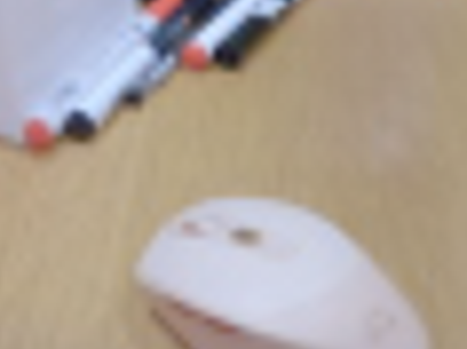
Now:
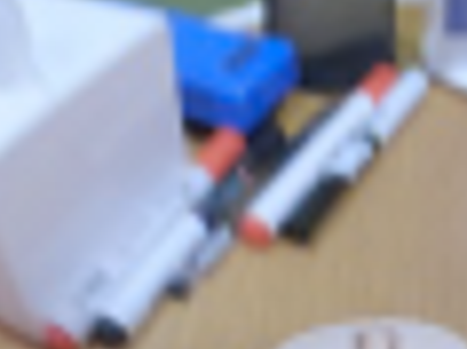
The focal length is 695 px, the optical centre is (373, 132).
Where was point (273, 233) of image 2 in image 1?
[209, 58]
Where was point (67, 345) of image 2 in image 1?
[44, 137]
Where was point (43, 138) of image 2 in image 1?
out of view
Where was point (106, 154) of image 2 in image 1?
out of view
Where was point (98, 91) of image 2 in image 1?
out of view
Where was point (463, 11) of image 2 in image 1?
out of view
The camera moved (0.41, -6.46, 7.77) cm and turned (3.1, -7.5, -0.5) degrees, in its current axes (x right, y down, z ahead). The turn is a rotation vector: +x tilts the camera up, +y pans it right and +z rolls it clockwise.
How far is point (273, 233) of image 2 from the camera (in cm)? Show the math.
Match in image 1: (209, 58)
Lens distortion: small
With the camera's turn undone = (209, 58) rotated by (-3.1, 7.5, 0.5) degrees = (304, 96)
Disparity in y = 96 - 233 = -137 px
Pixels from centre = 96 - 132 = -36 px
Depth = (focal length * move down - pixels from centre * move ahead) / disparity = (695 * (-6.46) - (-36) * 7.77) / (-137) = (-4489.7 - (-279.72)) / (-137) = -4209.98 / (-137) = 30.7 cm
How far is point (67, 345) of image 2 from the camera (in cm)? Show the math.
Match in image 1: (44, 137)
Lens distortion: too large to triangulate
Depth ≈ 24.0 cm
